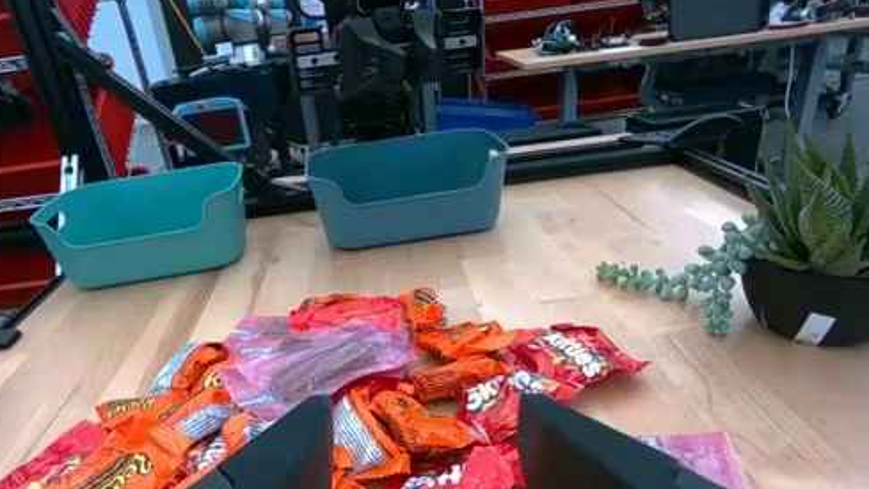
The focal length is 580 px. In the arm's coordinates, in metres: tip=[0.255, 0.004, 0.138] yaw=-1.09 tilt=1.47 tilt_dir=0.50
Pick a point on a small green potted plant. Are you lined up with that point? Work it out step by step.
Small green potted plant: at (830, 255)
Where the gripper would land if lowered straight down: below the image
Gap right in the image ~ 0.230 m
Gap up in the image ~ 0.206 m
Image right, in the arm's axes = (cos(yaw), sin(yaw)) = (cos(-1.09), sin(-1.09)) = (0.462, -0.887)
Image up, in the arm's axes = (-sin(yaw), cos(yaw)) = (0.887, 0.462)
Move = gap right * image right + gap up * image up = 0.230 * (0.462, -0.887) + 0.206 * (0.887, 0.462) = (0.289, -0.109) m
Goal = tip + move = (0.255, 0.004) + (0.289, -0.109) = (0.544, -0.105) m
Length of the move = sqrt(0.289**2 + (-0.109)**2) = 0.309 m
Lined up (within 0.02 m)? 0.309 >= 0.02, so no
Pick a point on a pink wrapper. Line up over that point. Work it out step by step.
Pink wrapper: at (290, 365)
Where the gripper would land if lowered straight down: below the image
Gap right in the image ~ -0.082 m
Gap up in the image ~ 0.224 m
Image right, in the arm's axes = (cos(yaw), sin(yaw)) = (cos(-1.09), sin(-1.09)) = (0.462, -0.887)
Image up, in the arm's axes = (-sin(yaw), cos(yaw)) = (0.887, 0.462)
Move = gap right * image right + gap up * image up = -0.082 * (0.462, -0.887) + 0.224 * (0.887, 0.462) = (0.161, 0.176) m
Goal = tip + move = (0.255, 0.004) + (0.161, 0.176) = (0.416, 0.180) m
Length of the move = sqrt(0.161**2 + 0.176**2) = 0.239 m
Lined up before the move (within 0.02 m)? 0.239 >= 0.02, so no
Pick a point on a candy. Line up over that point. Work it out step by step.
Candy: at (429, 434)
Where the gripper would land if lowered straight down: below the image
Gap right in the image ~ 0.000 m
Gap up in the image ~ 0.144 m
Image right, in the arm's axes = (cos(yaw), sin(yaw)) = (cos(-1.09), sin(-1.09)) = (0.462, -0.887)
Image up, in the arm's axes = (-sin(yaw), cos(yaw)) = (0.887, 0.462)
Move = gap right * image right + gap up * image up = 0.000 * (0.462, -0.887) + 0.144 * (0.887, 0.462) = (0.128, 0.067) m
Goal = tip + move = (0.255, 0.004) + (0.128, 0.067) = (0.383, 0.071) m
Length of the move = sqrt(0.128**2 + 0.067**2) = 0.144 m
Lined up before the move (within 0.02 m)? 0.144 >= 0.02, so no
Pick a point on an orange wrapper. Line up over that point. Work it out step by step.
Orange wrapper: at (439, 381)
Where the gripper would land if lowered straight down: below the image
Gap right in the image ~ 0.010 m
Gap up in the image ~ 0.198 m
Image right, in the arm's axes = (cos(yaw), sin(yaw)) = (cos(-1.09), sin(-1.09)) = (0.462, -0.887)
Image up, in the arm's axes = (-sin(yaw), cos(yaw)) = (0.887, 0.462)
Move = gap right * image right + gap up * image up = 0.010 * (0.462, -0.887) + 0.198 * (0.887, 0.462) = (0.180, 0.083) m
Goal = tip + move = (0.255, 0.004) + (0.180, 0.083) = (0.435, 0.087) m
Length of the move = sqrt(0.180**2 + 0.083**2) = 0.198 m
Lined up before the move (within 0.02 m)? 0.198 >= 0.02, so no
